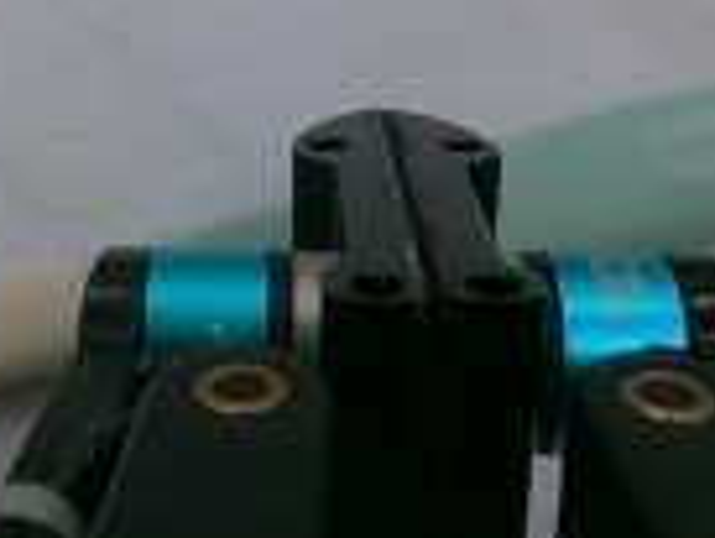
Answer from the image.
camera range to the spot at (352,326): 0.078 meters
camera range to the spot at (550,180): 0.114 meters
camera range to the spot at (576,164): 0.116 meters
camera range to the spot at (514,289): 0.080 meters
camera range to the spot at (675,28): 0.146 meters
camera range to the spot at (60,441): 0.074 meters
